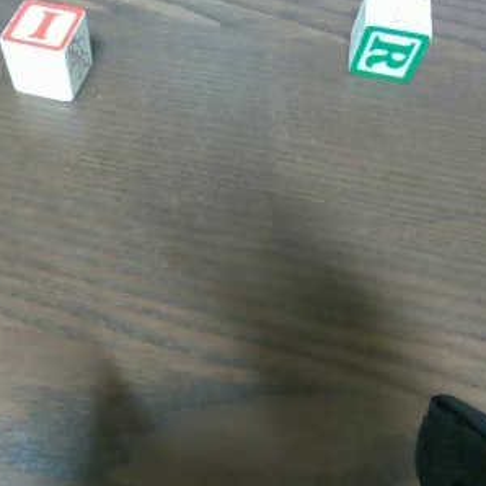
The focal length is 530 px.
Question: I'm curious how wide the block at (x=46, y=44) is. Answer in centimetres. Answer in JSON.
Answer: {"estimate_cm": 4.3}

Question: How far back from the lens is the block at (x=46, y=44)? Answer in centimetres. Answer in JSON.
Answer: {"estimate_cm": 22.7}

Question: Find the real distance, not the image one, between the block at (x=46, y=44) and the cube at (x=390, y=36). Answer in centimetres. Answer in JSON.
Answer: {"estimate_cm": 15.5}

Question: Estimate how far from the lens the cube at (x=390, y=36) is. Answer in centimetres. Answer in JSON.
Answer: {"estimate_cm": 24.1}

